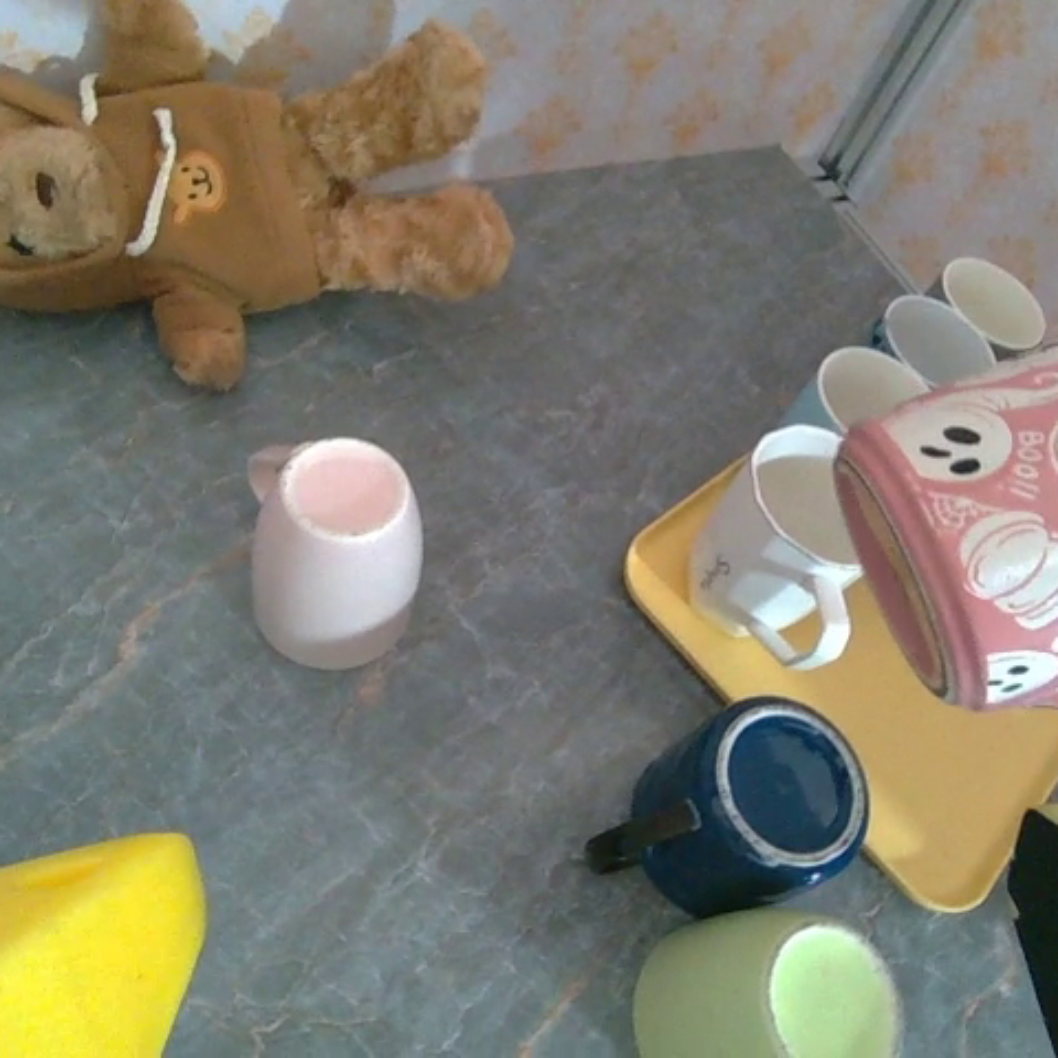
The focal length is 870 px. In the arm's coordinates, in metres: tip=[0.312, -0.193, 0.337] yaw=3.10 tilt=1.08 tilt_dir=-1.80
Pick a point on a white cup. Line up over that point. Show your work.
White cup: at (779, 541)
Going straight down, the gripper lands at: (349, 1045)
Offset right in the image ~ 0.159 m
Offset up in the image ~ 0.204 m
Image right, in the arm's axes = (cos(yaw), sin(yaw)) = (cos(3.10), sin(3.10)) = (-0.999, 0.042)
Image up, in the arm's axes = (-sin(yaw), cos(yaw)) = (-0.042, -0.999)
Move = offset right * image right + offset up * image up = 0.159 * (-0.999, 0.042) + 0.204 * (-0.042, -0.999) = (-0.167, -0.197) m
Target = tip + move = (0.312, -0.193) + (-0.167, -0.197) = (0.145, -0.390) m
Length of the move = sqrt((-0.167)**2 + (-0.197)**2) = 0.258 m
Lined up before moving (within 0.02 m)? 0.258 >= 0.02, so no
